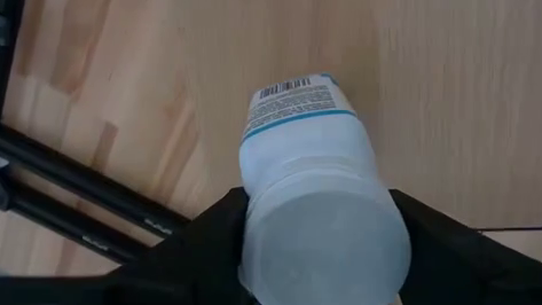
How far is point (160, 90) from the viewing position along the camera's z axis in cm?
32.0

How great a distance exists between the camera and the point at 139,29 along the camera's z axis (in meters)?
0.303

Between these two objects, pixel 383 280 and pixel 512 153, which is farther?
pixel 512 153

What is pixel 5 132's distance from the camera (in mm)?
358

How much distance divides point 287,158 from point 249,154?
14 millimetres

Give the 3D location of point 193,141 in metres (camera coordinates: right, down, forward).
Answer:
(-0.069, -0.010, 0.334)

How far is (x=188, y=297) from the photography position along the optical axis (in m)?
0.056

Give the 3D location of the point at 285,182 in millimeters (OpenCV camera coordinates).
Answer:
(3, 7, 80)

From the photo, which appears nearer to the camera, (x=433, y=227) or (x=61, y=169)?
(x=433, y=227)

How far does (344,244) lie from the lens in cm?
7.8

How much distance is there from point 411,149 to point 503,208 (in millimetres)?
51

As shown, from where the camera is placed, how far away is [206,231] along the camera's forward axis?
78mm

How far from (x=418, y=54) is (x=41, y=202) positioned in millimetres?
381

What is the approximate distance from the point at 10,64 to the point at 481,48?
0.368m

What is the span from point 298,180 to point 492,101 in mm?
109

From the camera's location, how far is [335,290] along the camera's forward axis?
0.265 ft

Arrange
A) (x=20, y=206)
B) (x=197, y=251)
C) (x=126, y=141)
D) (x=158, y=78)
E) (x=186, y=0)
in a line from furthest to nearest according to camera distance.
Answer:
(x=20, y=206)
(x=126, y=141)
(x=158, y=78)
(x=186, y=0)
(x=197, y=251)

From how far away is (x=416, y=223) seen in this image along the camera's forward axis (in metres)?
0.082

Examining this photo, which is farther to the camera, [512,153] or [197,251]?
[512,153]

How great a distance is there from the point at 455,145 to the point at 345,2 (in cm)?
7.5

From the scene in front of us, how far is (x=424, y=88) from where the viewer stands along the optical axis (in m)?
0.147

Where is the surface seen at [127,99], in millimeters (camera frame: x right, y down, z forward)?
(-125, -47, 329)

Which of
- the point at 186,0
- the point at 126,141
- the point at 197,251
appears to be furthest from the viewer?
the point at 126,141
